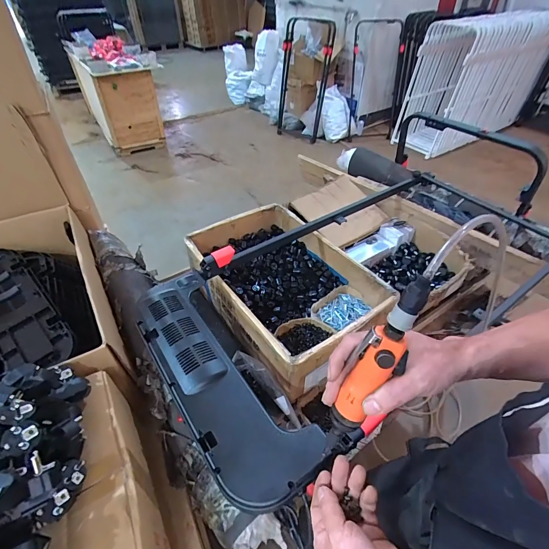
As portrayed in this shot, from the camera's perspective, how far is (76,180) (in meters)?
0.91

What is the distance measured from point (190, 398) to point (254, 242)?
633 mm

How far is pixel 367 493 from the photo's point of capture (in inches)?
16.09

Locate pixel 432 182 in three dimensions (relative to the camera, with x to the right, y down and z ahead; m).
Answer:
(0.538, -0.314, 1.114)

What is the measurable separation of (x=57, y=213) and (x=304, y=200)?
758mm

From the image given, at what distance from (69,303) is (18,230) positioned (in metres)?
0.31

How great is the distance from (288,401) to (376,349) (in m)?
0.43

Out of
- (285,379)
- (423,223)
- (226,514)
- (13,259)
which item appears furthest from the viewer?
(423,223)

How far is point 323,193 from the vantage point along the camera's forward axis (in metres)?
1.21

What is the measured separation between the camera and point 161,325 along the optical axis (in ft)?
2.10

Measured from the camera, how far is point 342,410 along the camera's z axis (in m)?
0.38

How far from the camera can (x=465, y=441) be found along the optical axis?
38.6 centimetres

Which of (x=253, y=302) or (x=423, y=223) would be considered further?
(x=423, y=223)

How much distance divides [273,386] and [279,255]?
1.393 feet

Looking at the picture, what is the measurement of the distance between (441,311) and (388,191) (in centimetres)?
40.9

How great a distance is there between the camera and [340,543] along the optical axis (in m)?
0.36

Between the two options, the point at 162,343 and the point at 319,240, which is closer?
the point at 162,343

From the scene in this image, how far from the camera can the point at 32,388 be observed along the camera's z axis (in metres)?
0.46

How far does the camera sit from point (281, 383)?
723 millimetres

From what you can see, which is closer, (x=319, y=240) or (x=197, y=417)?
(x=197, y=417)

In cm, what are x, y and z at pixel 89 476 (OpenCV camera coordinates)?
(-26.1, 28.6, 46.1)

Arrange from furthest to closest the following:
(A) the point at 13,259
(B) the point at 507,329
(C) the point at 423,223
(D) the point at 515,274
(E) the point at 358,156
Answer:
(E) the point at 358,156
(C) the point at 423,223
(D) the point at 515,274
(A) the point at 13,259
(B) the point at 507,329

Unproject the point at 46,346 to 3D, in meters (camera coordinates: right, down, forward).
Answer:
(-0.447, 0.141, 0.639)
